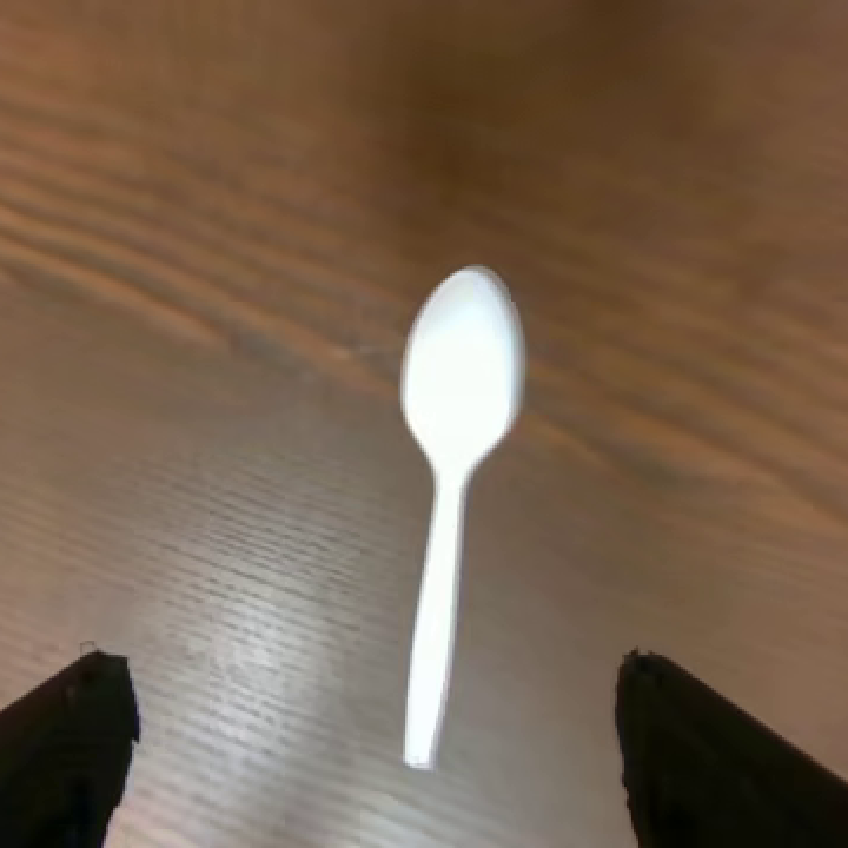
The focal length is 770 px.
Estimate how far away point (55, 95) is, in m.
0.252
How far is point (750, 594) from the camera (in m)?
0.257
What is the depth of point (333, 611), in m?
0.264
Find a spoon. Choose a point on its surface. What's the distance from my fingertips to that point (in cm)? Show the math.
Where the fingertips would meet: at (358, 696), depth ≈ 9.5 cm
Spoon: at (462, 361), depth ≈ 24.8 cm
Forward = object depth - fingertip depth = 24.8 - 9.5 = 15.3 cm
Right of the fingertips ≈ 3.2 cm
Down from the fingertips ≈ -5.4 cm
Straight-line distance = √(forward² + right² + down²) = √(15.3² + 3.2² + (-5.4)²) = 16.5 cm
